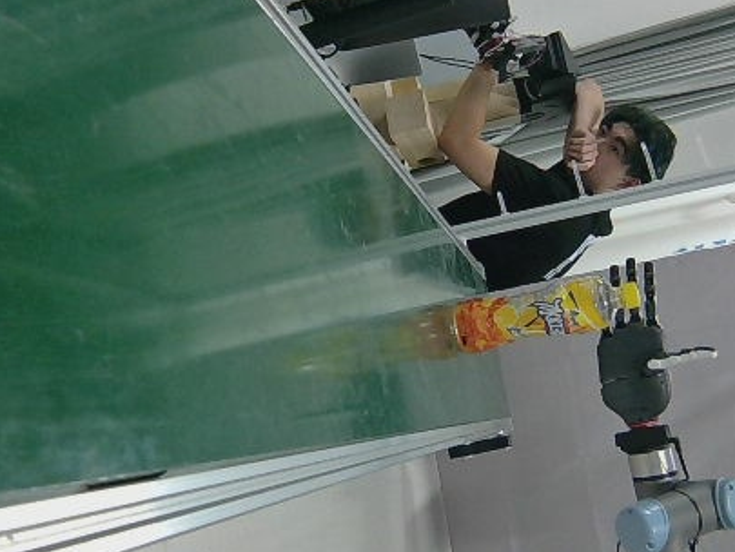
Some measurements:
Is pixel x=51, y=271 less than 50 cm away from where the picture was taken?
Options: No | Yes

Yes

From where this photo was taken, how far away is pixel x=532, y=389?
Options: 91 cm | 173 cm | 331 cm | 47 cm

173 cm

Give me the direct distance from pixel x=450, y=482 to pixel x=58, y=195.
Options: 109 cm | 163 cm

163 cm

